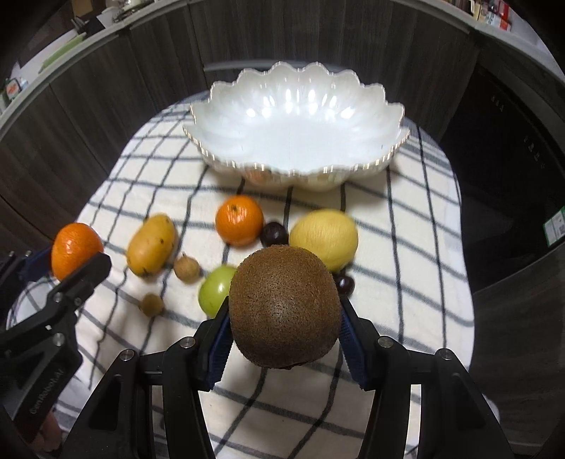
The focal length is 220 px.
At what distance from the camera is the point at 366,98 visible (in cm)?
26.7

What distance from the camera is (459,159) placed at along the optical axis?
504 mm

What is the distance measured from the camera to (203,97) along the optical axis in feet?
1.222

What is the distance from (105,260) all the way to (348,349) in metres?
0.144

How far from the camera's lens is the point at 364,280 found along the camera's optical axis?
0.198 metres

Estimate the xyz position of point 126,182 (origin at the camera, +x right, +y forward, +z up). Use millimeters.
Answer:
(-253, 269, 97)

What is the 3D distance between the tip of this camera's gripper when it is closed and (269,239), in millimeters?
85

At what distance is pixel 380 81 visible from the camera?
1.795 ft

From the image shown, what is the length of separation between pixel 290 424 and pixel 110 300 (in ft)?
0.764

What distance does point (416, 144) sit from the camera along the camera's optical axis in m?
0.288

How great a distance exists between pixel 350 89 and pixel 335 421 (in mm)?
433

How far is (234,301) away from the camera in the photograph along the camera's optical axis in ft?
0.310

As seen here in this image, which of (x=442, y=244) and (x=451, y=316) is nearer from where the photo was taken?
(x=451, y=316)

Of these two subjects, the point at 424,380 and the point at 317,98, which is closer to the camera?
the point at 424,380

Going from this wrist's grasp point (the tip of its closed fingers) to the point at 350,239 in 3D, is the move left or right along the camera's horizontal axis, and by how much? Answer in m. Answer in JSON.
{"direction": "right", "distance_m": 0.051}

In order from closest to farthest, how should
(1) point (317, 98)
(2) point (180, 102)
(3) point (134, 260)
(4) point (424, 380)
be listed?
(4) point (424, 380) → (3) point (134, 260) → (1) point (317, 98) → (2) point (180, 102)

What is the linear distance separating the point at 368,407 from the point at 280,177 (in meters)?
0.223

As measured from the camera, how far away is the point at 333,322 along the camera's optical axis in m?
0.088

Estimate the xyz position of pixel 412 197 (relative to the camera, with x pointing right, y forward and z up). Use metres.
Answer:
(0.162, 0.241, 0.058)

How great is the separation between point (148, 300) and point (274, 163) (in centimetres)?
21.5

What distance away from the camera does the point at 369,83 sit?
572mm

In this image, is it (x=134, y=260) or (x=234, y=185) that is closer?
(x=134, y=260)

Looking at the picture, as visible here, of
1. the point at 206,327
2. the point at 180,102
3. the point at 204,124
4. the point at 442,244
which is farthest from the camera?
the point at 180,102

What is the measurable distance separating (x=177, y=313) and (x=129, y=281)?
7.7 cm

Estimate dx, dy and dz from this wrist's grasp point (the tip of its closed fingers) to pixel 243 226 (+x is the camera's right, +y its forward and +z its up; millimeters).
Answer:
(-39, 68, 51)

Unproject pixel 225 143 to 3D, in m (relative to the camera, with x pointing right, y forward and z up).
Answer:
(-0.083, 0.269, 0.136)

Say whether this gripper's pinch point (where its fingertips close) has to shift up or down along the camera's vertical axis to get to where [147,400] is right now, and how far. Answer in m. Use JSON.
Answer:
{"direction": "down", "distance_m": 0.018}
